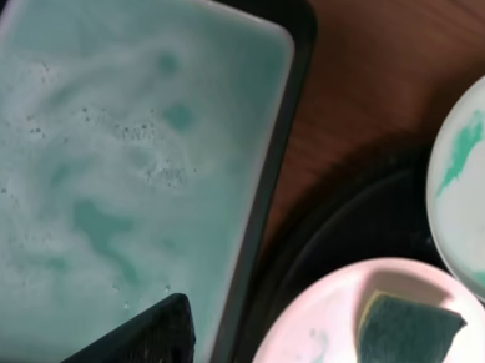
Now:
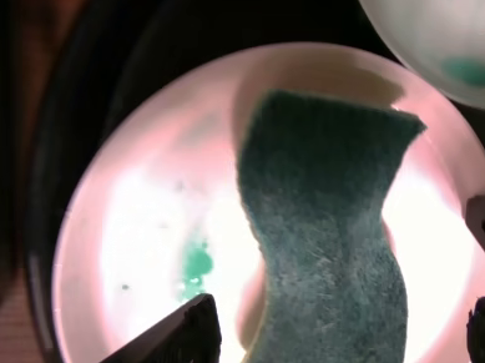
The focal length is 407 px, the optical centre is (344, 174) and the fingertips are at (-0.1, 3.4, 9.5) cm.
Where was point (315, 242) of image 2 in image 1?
out of view
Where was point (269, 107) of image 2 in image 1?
[382, 307]
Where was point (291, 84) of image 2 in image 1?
[391, 287]
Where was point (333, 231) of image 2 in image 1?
out of view
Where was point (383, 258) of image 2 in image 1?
out of view
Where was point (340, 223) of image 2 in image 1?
out of view
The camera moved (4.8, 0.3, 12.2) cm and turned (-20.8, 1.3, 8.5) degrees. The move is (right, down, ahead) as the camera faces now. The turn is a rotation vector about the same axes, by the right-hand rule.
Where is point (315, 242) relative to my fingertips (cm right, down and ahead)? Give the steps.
In image 1: out of view, so can't triangulate
Depth ~ 14.7 cm
Right of the camera = (x - centre x) * depth / focal length = (315 - 344) * 14.7 / 407 = -1.0 cm
Down from the camera = (y - centre y) * depth / focal length = (242 - 174) * 14.7 / 407 = 2.5 cm
Offset = (right, down, depth) - fingertips = (-1.0, 2.5, 14.7) - (-0.1, 3.4, 9.5) = (-0.9, -0.9, 5.2) cm
Between the fingers? no
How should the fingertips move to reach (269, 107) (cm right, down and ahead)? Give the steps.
In image 1: (382, 307)
Lens distortion: small
Corrected for the turn = (382, 307) rotated by (20.8, -1.3, -8.5) degrees = (379, 149)
Parallax in x = 379 - 269 = 110 px
Pixels from centre = 379 - 344 = 35 px
Depth = (focal length * move right - pixels from centre * move ahead) / parallax = (407 * 4.8 - 35 * 12.2) / 110 = (1953.6 - 427) / 110 = 1526.6 / 110 = 13.9 cm
Right of the camera = (x - centre x) * depth / focal length = (269 - 344) * 13.9 / 407 = -2.6 cm
Down from the camera = (y - centre y) * depth / focal length = (107 - 174) * 13.9 / 407 = -2.3 cm
Offset = (right, down, depth) - fingertips = (-2.6, -2.3, 13.9) - (-0.1, 3.4, 9.5) = (-2.5, -5.7, 4.4) cm
Between the fingers? no
